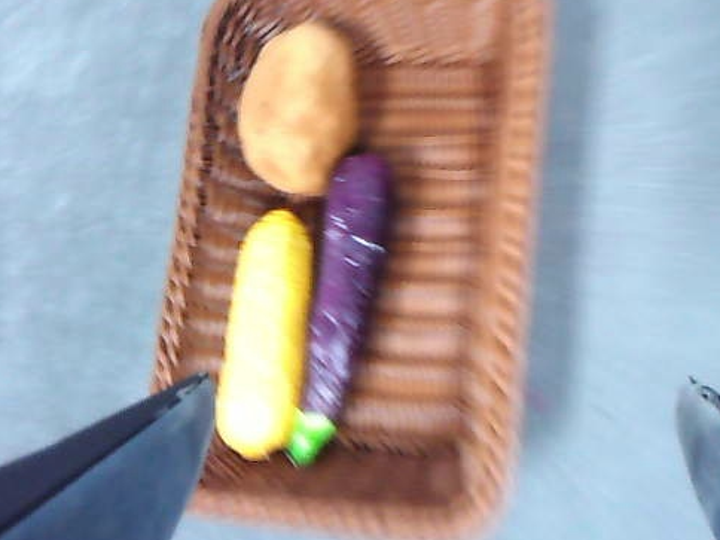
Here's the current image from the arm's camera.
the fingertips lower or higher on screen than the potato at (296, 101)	lower
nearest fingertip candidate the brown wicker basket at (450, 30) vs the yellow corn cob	the yellow corn cob
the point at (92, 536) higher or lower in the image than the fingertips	lower
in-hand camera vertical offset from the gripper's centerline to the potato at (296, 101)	up: 0.9 inches
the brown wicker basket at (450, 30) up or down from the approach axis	up
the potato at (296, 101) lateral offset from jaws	left: 3.3 inches
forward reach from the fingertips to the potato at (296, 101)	9.5 inches
